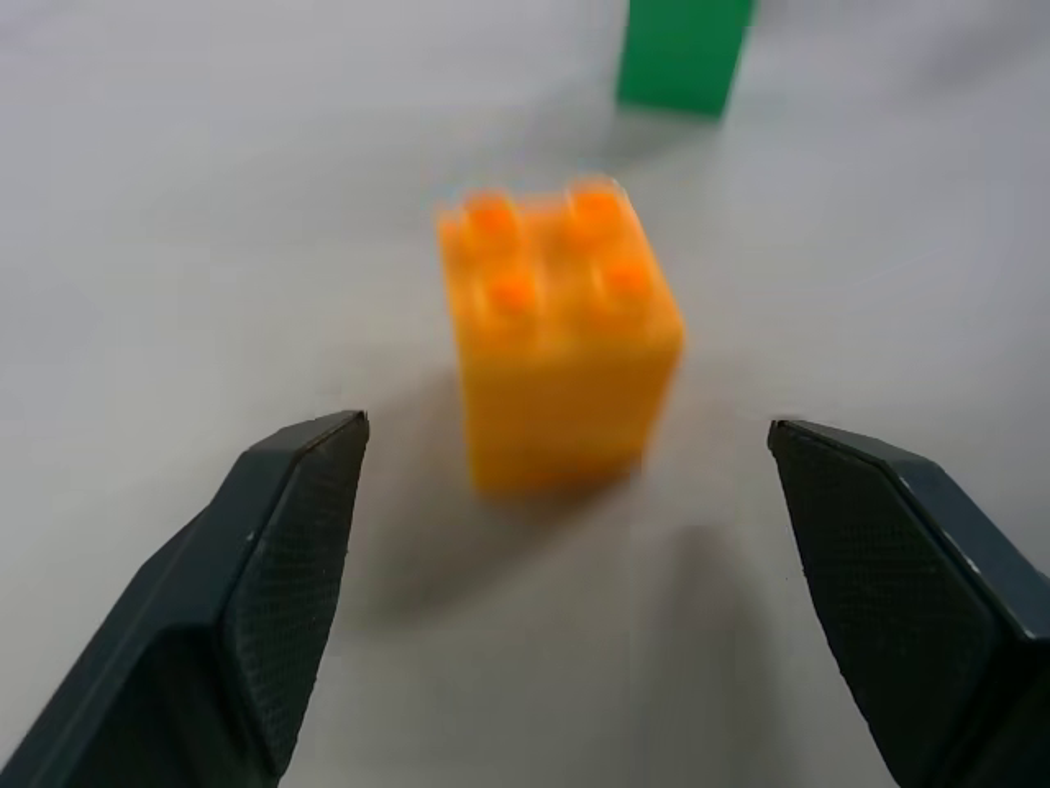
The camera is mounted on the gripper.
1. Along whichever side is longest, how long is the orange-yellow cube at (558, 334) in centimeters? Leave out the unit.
4.8
